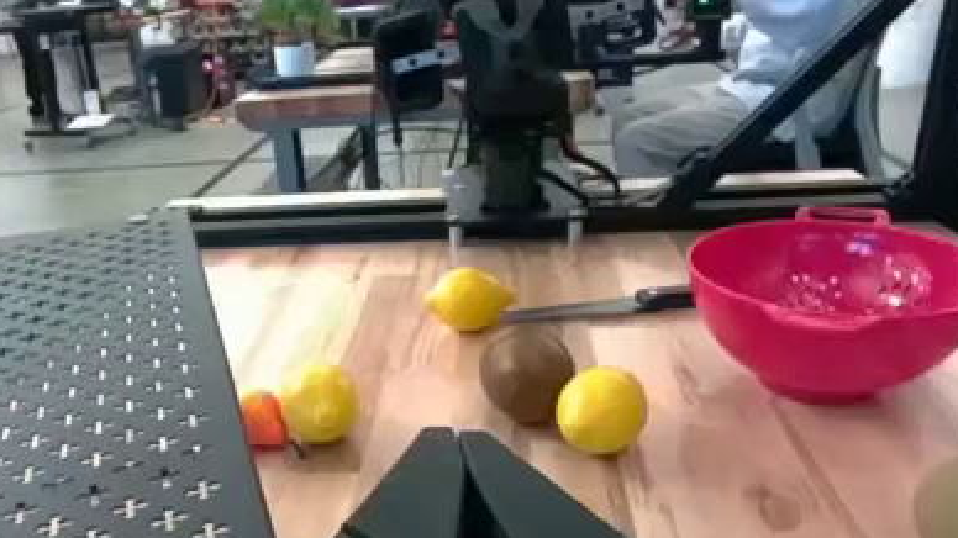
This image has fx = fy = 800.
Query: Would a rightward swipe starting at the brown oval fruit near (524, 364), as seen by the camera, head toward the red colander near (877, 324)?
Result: yes
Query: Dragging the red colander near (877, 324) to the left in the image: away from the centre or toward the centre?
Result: toward the centre
